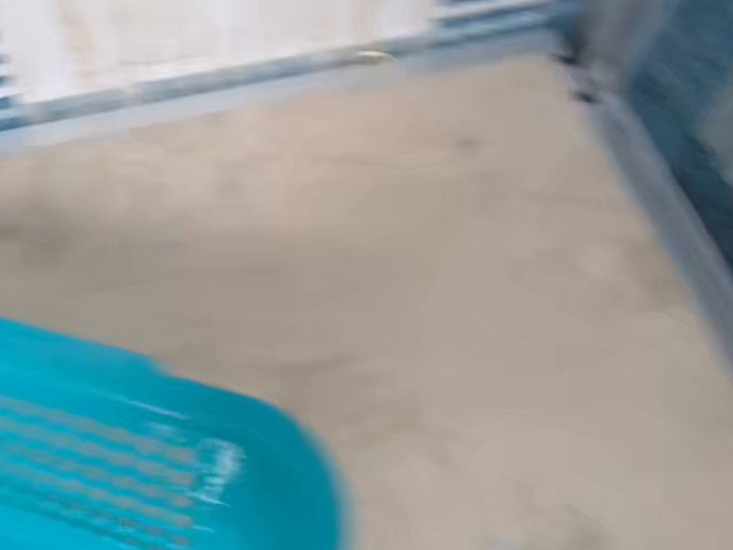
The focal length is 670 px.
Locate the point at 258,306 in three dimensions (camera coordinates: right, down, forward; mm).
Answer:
(-53, 14, 327)

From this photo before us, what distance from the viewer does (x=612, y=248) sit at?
0.378 metres

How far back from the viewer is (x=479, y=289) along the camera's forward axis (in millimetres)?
353

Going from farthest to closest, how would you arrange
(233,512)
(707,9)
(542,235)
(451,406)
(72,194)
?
(707,9)
(542,235)
(72,194)
(451,406)
(233,512)

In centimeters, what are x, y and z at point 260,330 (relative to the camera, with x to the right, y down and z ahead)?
(-5.1, 2.5, 32.0)

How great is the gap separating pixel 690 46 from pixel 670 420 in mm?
211

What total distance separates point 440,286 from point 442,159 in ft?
0.247

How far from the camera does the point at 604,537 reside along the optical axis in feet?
0.979

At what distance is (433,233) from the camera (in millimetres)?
367

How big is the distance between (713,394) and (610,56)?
22.0cm

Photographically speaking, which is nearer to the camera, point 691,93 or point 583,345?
point 583,345

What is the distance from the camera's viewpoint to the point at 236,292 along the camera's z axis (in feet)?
1.079

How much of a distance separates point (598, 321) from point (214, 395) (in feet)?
0.722

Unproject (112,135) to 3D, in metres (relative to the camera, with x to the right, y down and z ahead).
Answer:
(-0.143, -0.074, 0.370)

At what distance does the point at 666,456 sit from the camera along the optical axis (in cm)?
32.2

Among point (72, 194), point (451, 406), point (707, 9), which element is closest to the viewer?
point (451, 406)

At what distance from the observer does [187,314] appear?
31.8cm

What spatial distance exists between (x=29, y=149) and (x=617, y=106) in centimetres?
35.4

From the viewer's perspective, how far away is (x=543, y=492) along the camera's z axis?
304 mm

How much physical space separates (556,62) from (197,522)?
13.05 inches

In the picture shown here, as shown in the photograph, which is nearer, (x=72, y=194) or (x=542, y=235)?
(x=72, y=194)

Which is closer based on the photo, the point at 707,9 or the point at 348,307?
the point at 348,307

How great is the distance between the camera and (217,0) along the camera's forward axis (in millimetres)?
387
